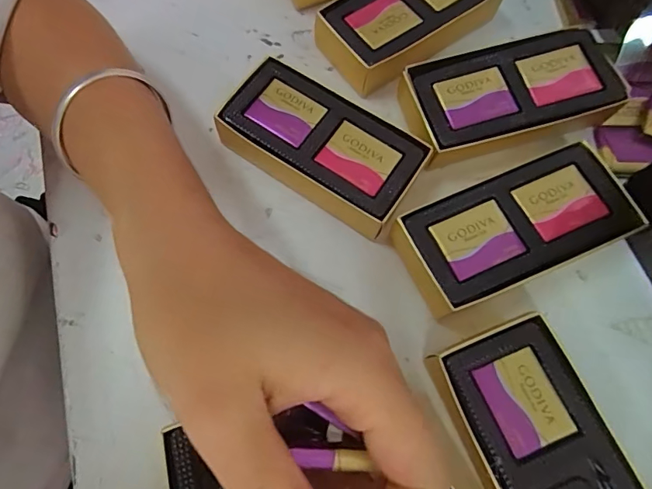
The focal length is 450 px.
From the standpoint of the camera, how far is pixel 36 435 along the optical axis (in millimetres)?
262

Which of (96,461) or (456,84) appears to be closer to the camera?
(96,461)

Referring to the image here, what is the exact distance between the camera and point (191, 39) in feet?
1.005

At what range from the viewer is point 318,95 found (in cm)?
26.0

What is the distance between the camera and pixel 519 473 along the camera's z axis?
210 millimetres

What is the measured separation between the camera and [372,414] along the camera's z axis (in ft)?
0.401

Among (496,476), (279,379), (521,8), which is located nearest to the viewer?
(279,379)

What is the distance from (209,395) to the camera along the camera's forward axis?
0.117 m

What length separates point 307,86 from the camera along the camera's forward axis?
10.28 inches

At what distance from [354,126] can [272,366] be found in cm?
17.1

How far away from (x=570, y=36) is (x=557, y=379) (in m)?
0.196

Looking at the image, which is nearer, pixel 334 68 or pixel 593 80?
pixel 593 80

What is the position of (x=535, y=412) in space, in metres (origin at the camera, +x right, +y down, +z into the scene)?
(0.092, 0.074, 0.217)

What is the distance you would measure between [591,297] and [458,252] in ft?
0.283

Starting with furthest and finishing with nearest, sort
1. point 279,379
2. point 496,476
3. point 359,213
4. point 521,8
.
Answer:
point 521,8, point 359,213, point 496,476, point 279,379

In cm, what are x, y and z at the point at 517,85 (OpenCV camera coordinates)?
(10.8, -9.2, 26.4)

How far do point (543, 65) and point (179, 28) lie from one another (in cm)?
24.2

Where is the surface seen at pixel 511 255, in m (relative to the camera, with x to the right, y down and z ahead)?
(0.092, 0.004, 0.238)

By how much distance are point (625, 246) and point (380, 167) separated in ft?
0.465

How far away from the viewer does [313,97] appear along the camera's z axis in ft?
0.854

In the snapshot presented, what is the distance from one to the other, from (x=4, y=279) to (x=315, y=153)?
0.185 m

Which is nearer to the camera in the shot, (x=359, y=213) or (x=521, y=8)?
(x=359, y=213)

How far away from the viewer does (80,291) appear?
9.92 inches
